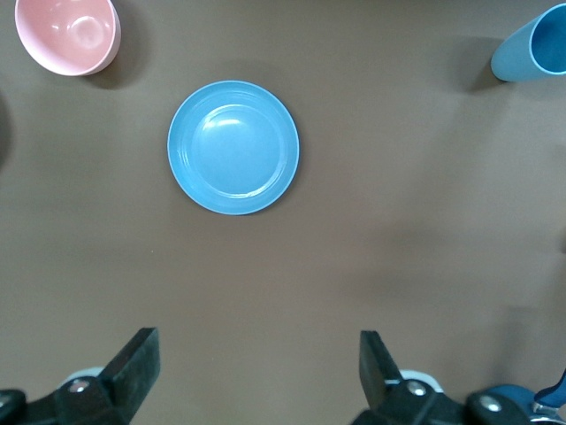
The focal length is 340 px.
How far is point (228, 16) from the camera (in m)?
0.502
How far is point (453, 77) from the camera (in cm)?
51.0
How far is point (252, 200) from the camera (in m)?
0.541
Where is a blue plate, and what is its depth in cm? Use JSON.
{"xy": [233, 146], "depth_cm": 53.3}
